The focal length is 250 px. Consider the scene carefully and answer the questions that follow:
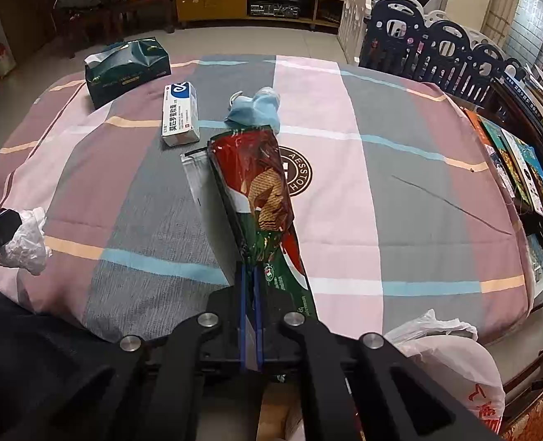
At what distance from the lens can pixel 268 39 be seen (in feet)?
5.187

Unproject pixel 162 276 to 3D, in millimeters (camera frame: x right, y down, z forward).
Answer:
(-100, 53, 217)

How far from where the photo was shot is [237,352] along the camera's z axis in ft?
0.229

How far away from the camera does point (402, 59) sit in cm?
117.5

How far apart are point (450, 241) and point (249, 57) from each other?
0.480 meters

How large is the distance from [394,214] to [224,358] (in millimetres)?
261

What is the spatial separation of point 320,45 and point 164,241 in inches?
77.97

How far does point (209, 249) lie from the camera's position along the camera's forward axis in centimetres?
23.4

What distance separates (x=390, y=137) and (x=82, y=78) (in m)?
0.659

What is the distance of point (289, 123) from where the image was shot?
33.5 cm

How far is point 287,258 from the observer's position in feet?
0.414

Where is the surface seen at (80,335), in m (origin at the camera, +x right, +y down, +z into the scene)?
(-0.182, 0.118, 0.178)

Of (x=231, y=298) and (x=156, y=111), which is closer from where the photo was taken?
(x=231, y=298)

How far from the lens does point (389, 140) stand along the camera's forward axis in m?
0.336

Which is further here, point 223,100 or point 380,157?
point 223,100

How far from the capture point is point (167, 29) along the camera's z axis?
5.399ft

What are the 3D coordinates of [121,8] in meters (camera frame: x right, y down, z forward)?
(-1.279, -1.850, 1.331)

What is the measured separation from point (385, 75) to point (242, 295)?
0.565 metres

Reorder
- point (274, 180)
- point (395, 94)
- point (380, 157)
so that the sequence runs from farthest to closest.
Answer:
point (395, 94) > point (380, 157) > point (274, 180)

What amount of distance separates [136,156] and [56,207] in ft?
0.430

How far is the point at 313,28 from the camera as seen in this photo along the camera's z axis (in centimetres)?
173.9

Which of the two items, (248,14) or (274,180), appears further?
(248,14)

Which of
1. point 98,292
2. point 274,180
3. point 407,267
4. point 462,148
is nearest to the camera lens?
point 274,180
